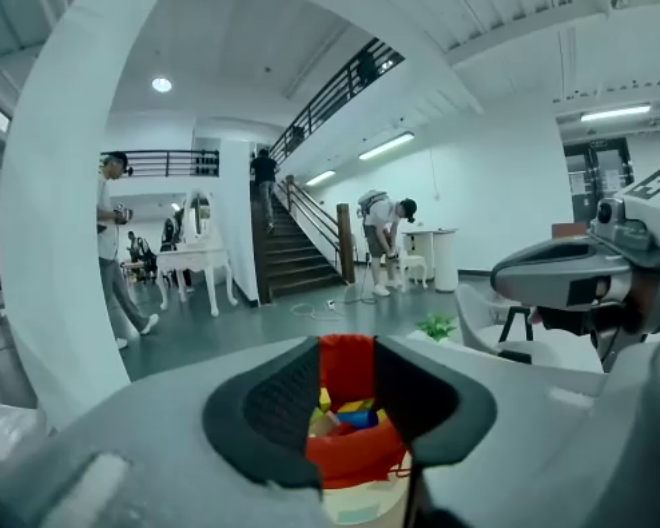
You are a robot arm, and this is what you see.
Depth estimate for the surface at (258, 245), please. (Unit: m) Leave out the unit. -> 2.42
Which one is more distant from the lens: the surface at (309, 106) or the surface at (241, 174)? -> surface at (309, 106)
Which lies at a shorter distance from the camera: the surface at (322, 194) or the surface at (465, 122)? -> surface at (465, 122)
